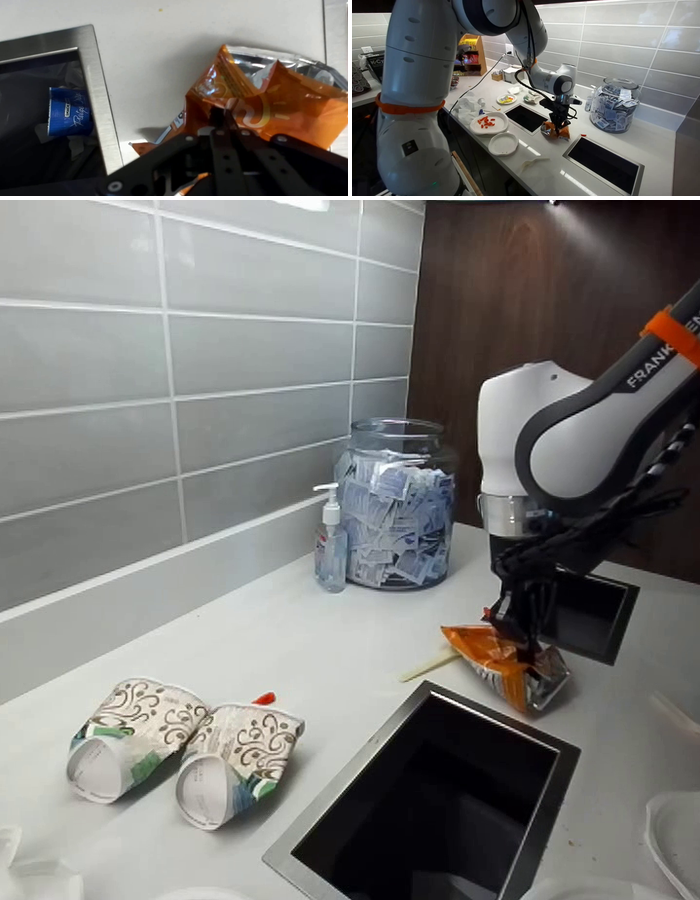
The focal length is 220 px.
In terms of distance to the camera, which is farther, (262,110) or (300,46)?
(300,46)

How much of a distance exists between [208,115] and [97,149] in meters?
0.417

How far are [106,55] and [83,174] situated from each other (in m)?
0.381

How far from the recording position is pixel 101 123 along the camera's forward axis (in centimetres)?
20.3

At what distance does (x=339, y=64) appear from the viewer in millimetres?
175

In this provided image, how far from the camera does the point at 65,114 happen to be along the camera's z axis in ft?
1.391

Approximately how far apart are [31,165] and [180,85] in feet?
1.419

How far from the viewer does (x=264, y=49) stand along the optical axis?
0.581 feet

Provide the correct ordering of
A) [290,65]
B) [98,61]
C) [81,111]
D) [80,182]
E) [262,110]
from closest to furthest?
1. [262,110]
2. [290,65]
3. [98,61]
4. [80,182]
5. [81,111]

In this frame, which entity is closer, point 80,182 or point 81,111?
point 80,182

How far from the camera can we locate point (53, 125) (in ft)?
1.350

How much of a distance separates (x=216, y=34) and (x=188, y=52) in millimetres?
27

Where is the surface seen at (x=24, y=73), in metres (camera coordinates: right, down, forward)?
(-0.304, -0.050, 0.457)

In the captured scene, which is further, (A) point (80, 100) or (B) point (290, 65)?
(A) point (80, 100)

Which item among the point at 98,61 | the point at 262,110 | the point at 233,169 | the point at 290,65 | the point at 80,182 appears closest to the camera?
the point at 233,169

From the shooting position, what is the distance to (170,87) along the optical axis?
190mm

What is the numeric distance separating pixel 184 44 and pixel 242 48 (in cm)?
4.7

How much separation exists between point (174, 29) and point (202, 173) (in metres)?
0.116

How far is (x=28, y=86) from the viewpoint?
464 millimetres

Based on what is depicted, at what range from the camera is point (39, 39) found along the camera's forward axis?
19.0cm

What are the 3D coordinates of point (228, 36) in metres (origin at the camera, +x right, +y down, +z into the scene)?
(0.044, -0.050, 0.179)

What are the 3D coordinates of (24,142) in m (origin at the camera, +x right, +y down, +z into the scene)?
(-0.314, 0.095, 0.468)

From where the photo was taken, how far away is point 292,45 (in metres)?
0.176
